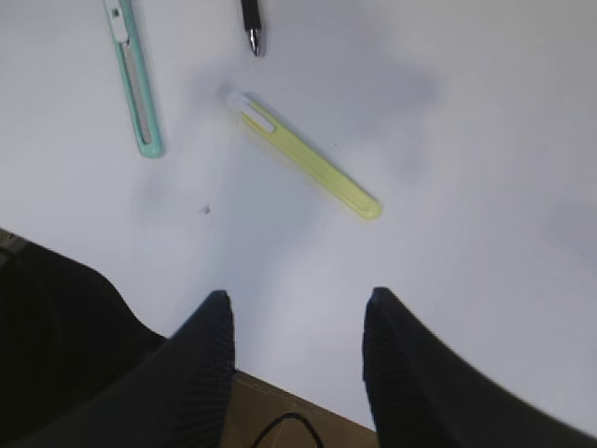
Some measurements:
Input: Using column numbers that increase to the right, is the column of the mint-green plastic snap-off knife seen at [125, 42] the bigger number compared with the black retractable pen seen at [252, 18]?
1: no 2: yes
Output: 1
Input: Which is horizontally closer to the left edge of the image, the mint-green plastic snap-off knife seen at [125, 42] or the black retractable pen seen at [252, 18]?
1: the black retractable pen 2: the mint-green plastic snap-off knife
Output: 2
